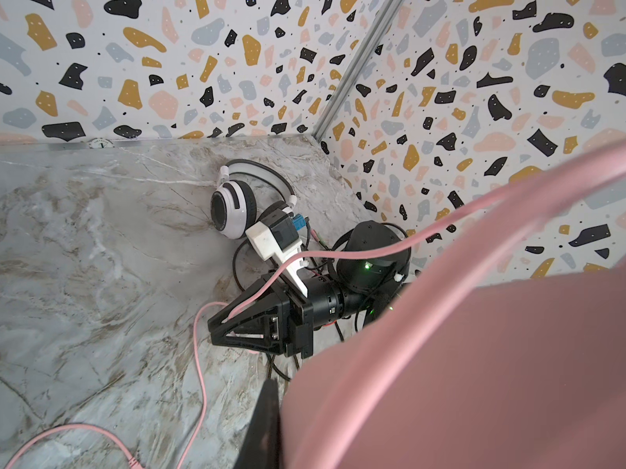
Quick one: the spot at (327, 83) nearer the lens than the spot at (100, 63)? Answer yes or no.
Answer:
no
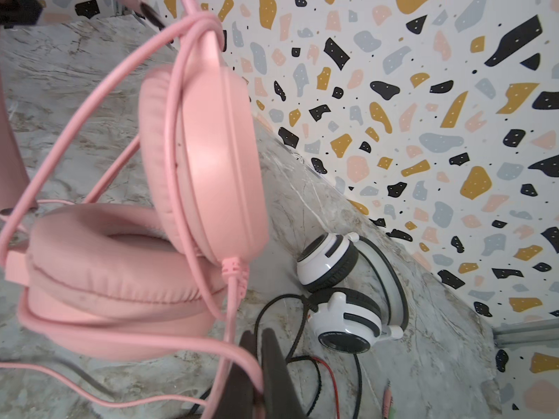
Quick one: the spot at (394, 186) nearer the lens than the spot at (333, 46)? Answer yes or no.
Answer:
no
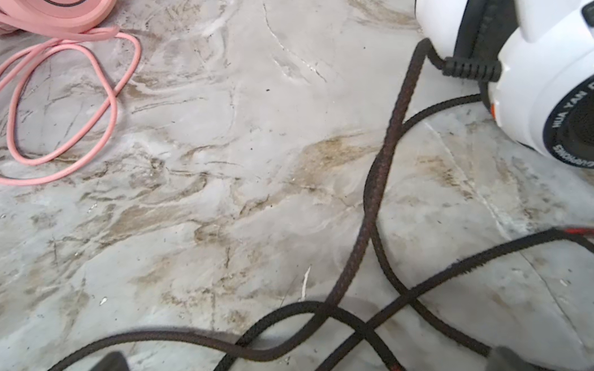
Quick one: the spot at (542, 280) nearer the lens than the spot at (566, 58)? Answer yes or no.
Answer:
no
